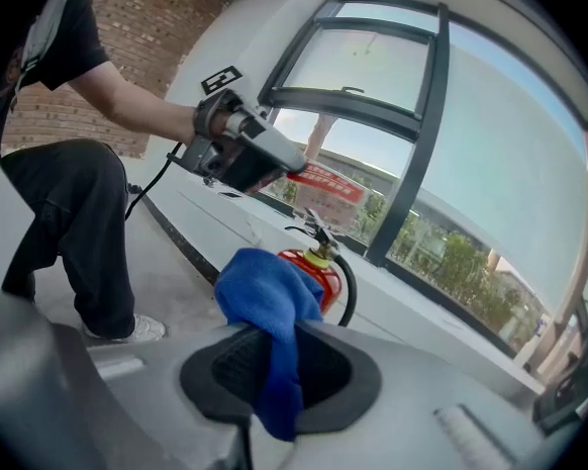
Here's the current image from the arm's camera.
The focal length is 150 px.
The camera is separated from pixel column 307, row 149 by 79.8 cm.
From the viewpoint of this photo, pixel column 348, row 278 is 20.5 cm away.
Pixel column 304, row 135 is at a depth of 80.0 cm.
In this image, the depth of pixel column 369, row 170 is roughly 67.7 cm.
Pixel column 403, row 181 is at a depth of 52.1 cm.
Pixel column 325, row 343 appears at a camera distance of 7.0 cm.
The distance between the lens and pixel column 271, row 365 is 8.7 cm.
